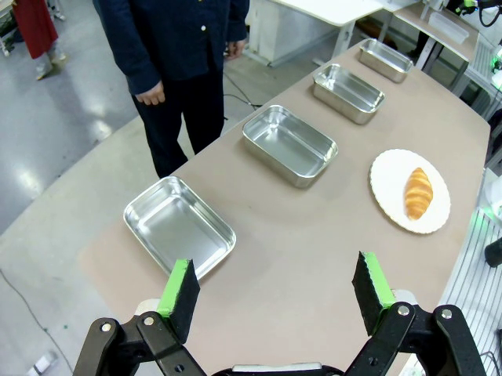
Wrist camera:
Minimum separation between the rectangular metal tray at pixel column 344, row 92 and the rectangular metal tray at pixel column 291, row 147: 13.2 cm
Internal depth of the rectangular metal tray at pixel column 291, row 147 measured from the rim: 4.8 cm
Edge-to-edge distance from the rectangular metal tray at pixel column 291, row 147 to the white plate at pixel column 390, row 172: 9.1 cm
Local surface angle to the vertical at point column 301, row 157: 87°
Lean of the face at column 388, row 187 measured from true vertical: 86°
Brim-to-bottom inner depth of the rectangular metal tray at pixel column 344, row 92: 4.8 cm
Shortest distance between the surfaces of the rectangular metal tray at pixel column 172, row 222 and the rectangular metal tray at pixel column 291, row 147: 14.7 cm
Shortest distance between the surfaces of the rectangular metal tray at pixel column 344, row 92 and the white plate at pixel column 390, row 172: 8.9 cm
